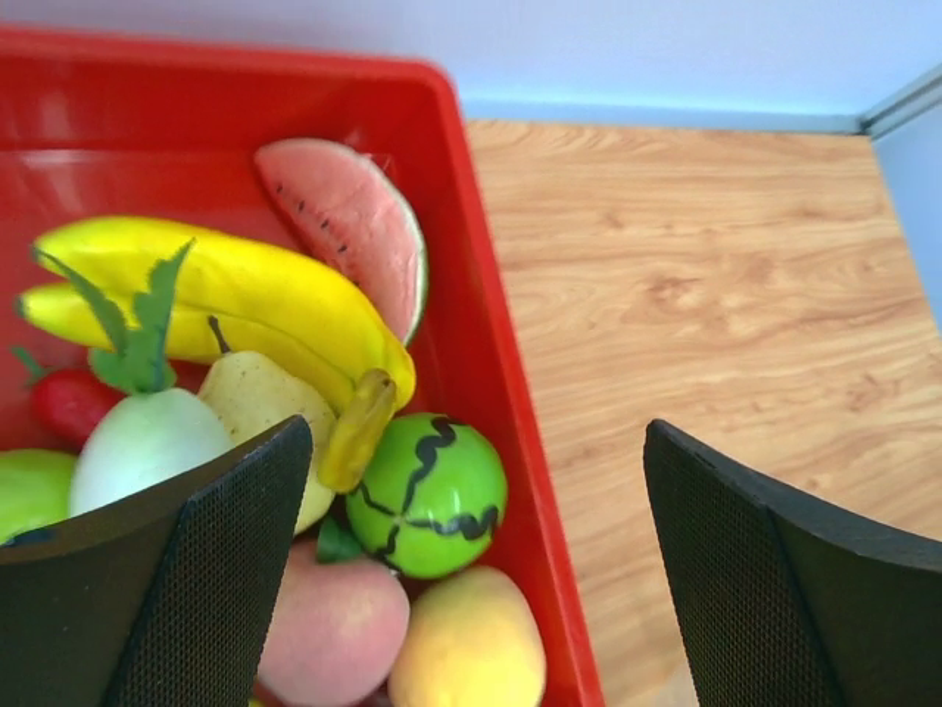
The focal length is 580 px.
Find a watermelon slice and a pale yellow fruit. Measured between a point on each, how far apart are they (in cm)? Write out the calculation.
Watermelon slice: at (355, 221), depth: about 33.6 cm
Pale yellow fruit: at (473, 651), depth: about 26.5 cm
Gap across the image: about 22.7 cm
Depth gap = 33.6 - 26.5 = 7.1 cm
Straight-line distance = sqrt(gap across the image^2 + depth gap^2) = sqrt(22.7^2 + 7.1^2) = 23.8 cm
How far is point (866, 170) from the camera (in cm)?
63.0
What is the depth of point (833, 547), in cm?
7.4
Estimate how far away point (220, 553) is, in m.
0.097
